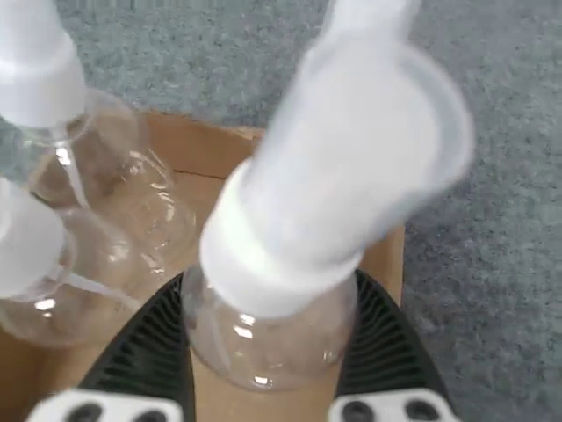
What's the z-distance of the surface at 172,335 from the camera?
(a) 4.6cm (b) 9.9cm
b
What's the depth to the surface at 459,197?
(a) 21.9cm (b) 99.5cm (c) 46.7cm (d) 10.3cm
a
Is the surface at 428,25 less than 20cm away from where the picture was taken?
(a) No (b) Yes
a
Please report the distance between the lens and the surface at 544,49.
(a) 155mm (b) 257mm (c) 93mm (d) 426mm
b
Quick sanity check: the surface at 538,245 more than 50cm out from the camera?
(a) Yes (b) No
b
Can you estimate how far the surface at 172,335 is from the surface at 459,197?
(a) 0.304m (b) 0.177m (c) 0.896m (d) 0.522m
b
